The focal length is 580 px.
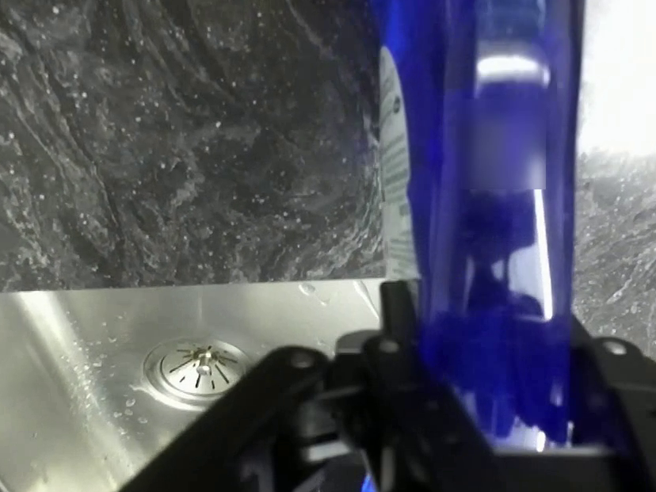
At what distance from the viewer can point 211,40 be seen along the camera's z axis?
0.764ft

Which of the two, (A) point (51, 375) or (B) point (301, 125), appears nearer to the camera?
(B) point (301, 125)

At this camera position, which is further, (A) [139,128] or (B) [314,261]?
(B) [314,261]

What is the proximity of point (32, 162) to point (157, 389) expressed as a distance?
15.38 inches

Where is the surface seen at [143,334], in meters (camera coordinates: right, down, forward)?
(-0.171, 0.083, 0.552)

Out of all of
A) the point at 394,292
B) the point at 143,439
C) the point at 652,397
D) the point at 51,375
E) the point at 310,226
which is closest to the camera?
the point at 652,397

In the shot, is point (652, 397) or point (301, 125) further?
point (301, 125)

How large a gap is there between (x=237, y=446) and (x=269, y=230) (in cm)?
20.3

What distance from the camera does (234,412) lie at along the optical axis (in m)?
0.103

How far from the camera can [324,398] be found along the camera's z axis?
11.6 cm

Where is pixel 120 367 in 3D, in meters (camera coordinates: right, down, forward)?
(-0.201, 0.118, 0.580)

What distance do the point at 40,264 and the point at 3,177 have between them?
0.052 m

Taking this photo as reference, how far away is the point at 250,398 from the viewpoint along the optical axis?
10.7 centimetres

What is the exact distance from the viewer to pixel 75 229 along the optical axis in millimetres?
295

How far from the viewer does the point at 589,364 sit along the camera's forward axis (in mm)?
122

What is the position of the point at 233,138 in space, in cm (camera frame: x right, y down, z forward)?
(-4.1, -4.7, 26.0)

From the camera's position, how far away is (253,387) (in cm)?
11.1

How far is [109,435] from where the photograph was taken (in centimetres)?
63.6

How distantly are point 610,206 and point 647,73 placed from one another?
2.66 inches

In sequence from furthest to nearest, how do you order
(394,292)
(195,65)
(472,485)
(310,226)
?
1. (310,226)
2. (195,65)
3. (394,292)
4. (472,485)

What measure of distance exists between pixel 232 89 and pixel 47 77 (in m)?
0.074

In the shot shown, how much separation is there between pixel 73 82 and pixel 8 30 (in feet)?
0.091

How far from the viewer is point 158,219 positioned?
0.289 m
